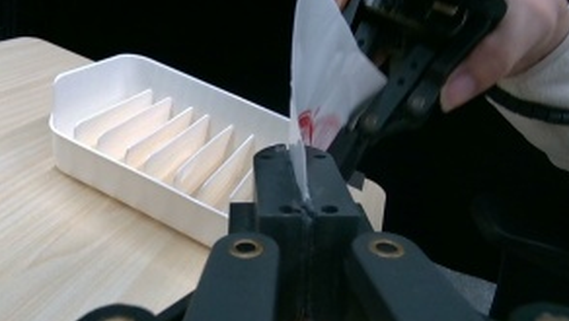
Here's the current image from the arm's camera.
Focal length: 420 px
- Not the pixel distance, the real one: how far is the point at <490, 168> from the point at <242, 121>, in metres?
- 0.91 m
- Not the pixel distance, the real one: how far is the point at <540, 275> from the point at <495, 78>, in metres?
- 0.34 m
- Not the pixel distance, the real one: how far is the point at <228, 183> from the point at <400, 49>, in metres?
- 0.24 m
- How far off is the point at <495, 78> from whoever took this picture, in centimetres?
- 22 cm
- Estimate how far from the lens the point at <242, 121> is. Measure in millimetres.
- 454 mm
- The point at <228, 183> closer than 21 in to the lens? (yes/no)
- Yes
